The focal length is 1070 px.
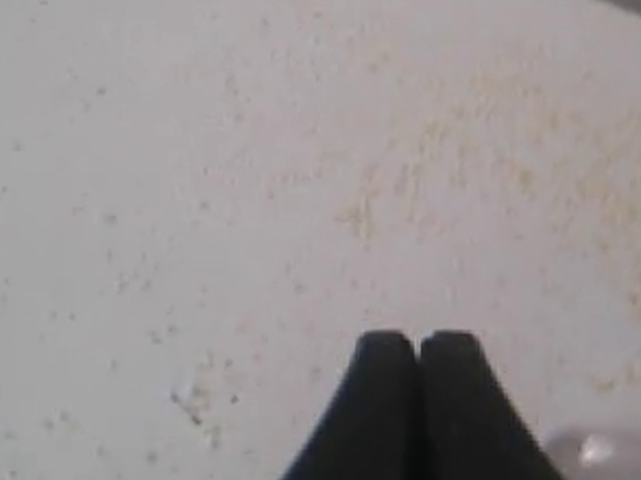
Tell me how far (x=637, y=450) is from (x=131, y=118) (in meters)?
0.240

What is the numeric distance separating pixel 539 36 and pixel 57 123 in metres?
0.320

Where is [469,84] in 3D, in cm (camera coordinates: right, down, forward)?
(8.0, -8.3, 56.7)

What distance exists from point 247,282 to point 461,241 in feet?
0.347

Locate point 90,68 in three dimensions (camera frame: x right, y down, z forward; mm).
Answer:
(-100, -75, 473)

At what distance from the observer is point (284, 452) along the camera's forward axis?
346mm

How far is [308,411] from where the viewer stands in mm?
362

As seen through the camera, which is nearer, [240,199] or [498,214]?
[240,199]

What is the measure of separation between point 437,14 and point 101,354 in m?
0.342

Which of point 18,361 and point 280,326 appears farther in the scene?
point 280,326

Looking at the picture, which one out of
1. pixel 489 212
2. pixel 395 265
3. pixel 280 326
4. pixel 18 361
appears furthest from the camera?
pixel 489 212

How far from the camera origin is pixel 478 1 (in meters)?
0.649

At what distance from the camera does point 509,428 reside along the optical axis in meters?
0.095

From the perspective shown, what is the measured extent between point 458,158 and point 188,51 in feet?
0.454

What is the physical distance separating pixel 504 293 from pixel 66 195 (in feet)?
0.579

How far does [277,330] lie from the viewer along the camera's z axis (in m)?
0.385

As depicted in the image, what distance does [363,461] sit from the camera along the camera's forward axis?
0.090 metres

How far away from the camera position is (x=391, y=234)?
44.7cm

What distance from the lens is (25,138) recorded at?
16.69 inches

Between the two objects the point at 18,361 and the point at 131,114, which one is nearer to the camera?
the point at 18,361

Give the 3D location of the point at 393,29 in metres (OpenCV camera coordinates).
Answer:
(0.040, -0.117, 0.588)

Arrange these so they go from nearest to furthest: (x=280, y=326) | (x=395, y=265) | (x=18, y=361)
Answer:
1. (x=18, y=361)
2. (x=280, y=326)
3. (x=395, y=265)

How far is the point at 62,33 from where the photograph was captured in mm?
487
